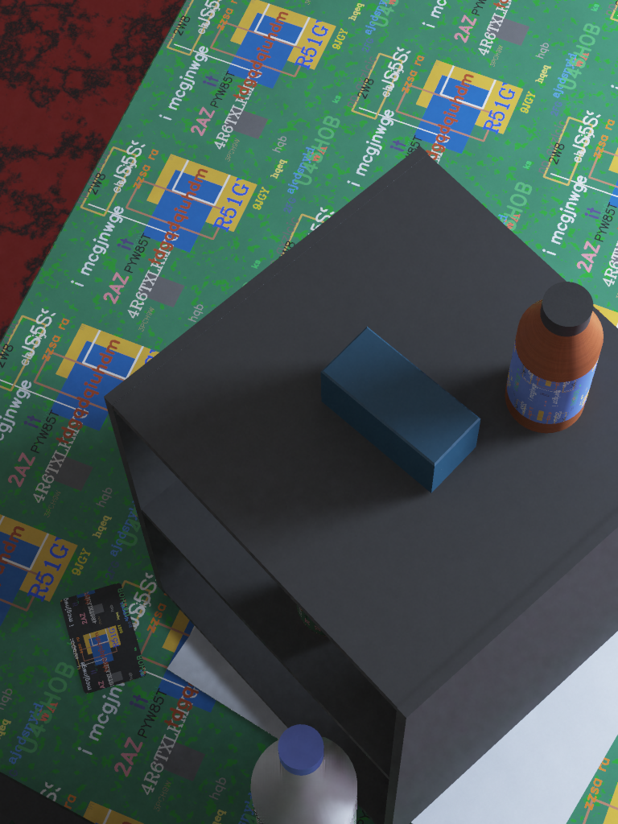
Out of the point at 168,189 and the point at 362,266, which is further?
the point at 168,189

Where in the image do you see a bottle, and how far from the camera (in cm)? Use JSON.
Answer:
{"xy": [554, 359], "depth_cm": 109.0}

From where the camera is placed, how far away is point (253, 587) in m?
1.34

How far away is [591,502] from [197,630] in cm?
48.0

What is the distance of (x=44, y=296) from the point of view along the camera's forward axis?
65.62 inches

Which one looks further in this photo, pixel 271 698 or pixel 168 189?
pixel 168 189

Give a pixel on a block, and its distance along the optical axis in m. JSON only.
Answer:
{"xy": [399, 409], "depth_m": 1.136}

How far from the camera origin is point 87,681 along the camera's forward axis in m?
1.52

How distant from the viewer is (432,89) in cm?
175.2

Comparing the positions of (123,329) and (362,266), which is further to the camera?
(123,329)

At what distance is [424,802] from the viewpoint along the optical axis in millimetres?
1437

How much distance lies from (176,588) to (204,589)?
0.078 ft

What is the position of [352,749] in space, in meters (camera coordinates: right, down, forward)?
(0.036, 0.275, 1.481)

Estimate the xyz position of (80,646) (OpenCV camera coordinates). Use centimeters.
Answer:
(-19.2, 19.7, 152.9)

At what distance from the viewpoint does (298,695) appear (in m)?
1.50

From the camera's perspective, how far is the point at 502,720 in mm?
1417

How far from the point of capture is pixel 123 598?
1546 millimetres

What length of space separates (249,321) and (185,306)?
452mm

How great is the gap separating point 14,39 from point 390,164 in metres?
1.05
